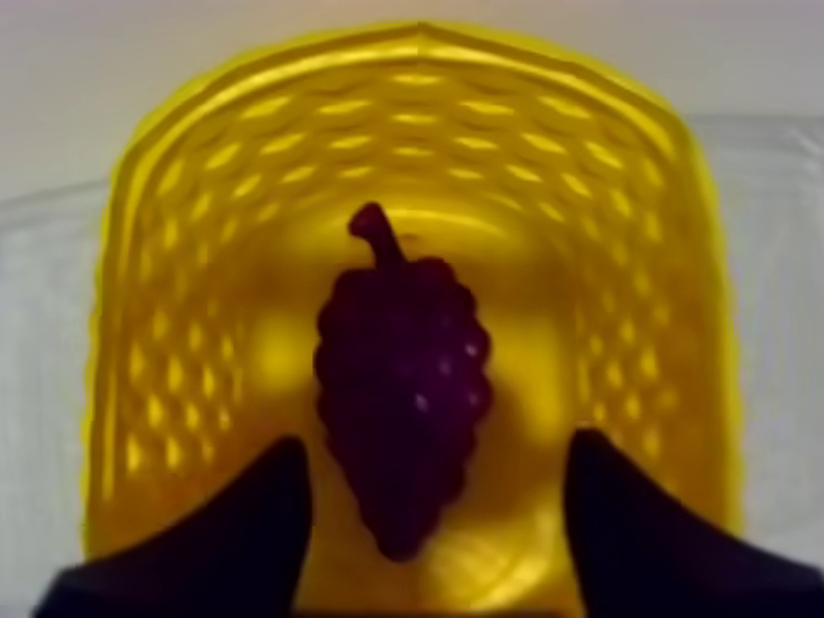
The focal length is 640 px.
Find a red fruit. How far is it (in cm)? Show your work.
Position in the image: (403, 350)
Edges: (320, 386), (485, 376)
Apparent size = sqrt((485 - 320)^2 + (386 - 376)^2) = 165 px
True size ≈ 5.8 cm
Distance = focal length * true size / apparent size = 640 * 5.8 / 165 = 22.5 cm
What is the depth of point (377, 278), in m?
0.225
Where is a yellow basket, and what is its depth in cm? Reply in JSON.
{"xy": [527, 161], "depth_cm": 23.5}
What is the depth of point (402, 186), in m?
0.259
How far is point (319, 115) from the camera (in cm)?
20.7
